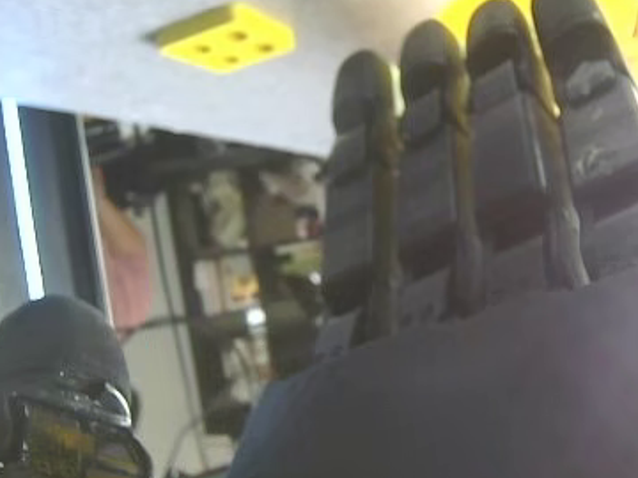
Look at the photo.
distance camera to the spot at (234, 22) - 227 mm
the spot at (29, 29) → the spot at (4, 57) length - 29 mm
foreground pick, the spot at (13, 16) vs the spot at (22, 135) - the spot at (13, 16)
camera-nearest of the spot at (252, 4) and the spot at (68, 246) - the spot at (252, 4)
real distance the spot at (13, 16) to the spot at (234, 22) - 81 mm
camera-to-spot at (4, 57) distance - 253 mm
